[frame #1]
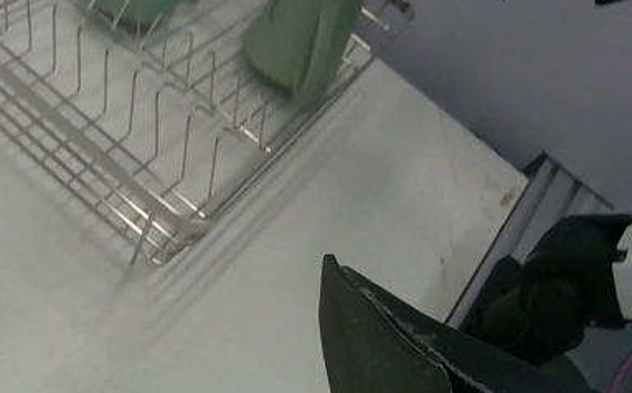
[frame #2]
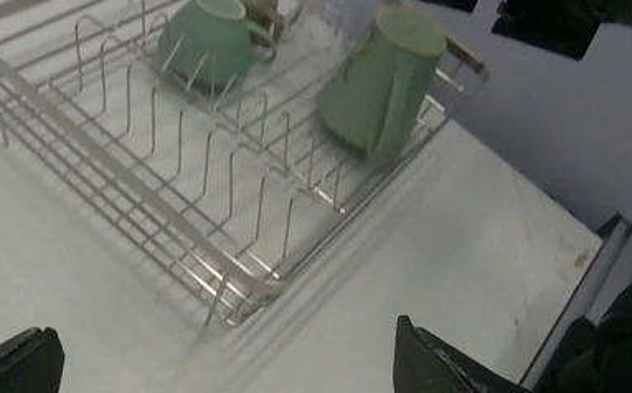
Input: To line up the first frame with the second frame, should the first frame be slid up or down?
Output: down
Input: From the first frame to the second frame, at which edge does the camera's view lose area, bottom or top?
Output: bottom
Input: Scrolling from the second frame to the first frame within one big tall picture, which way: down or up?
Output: down
